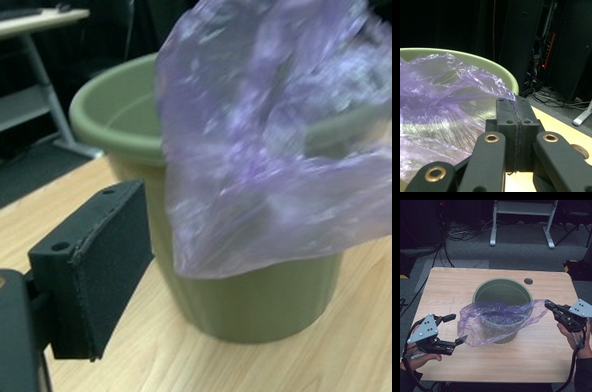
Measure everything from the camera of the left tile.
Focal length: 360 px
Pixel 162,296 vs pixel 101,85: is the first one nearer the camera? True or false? false
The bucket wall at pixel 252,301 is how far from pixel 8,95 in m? 2.101 meters
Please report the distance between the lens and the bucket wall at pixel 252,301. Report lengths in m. 0.251 meters
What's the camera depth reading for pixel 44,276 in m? 0.068 meters
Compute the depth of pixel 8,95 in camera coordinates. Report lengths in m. 2.006 meters
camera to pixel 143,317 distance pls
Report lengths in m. 0.338 meters
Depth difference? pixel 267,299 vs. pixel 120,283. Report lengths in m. 0.165 meters
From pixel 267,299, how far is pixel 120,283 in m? 0.187 meters
